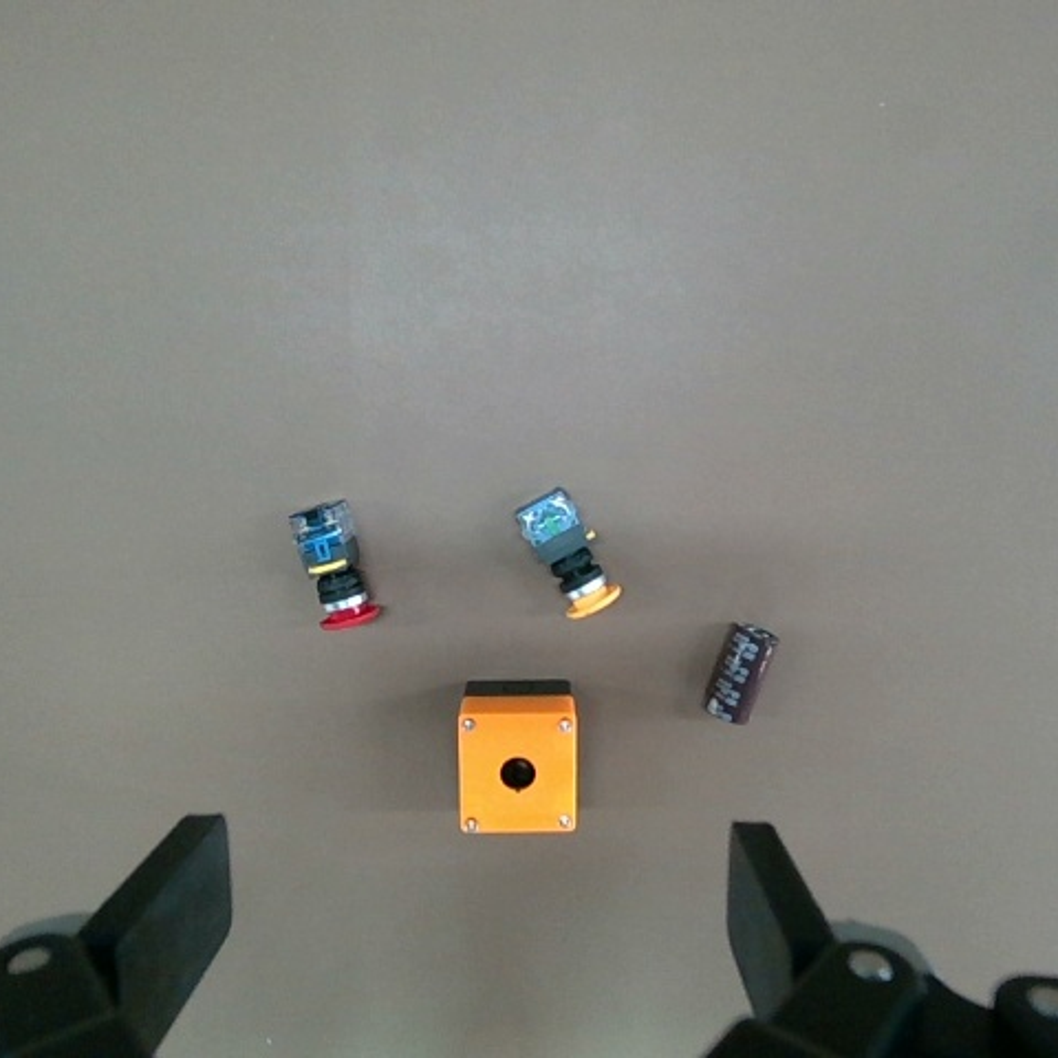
Test: the orange box located at [516, 728] width greater than 6.9 inches? True or false?
False
Tell me how far into the scene the orange box located at [516, 728] sits, measured from the camera.
20.5 inches
